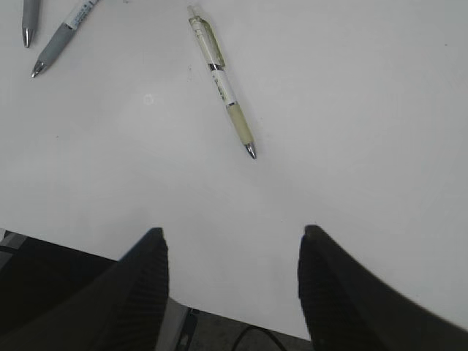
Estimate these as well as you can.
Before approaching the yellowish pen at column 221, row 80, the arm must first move 0.2 in left and 0.2 in up.
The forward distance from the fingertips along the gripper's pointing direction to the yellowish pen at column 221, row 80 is 9.0 in.
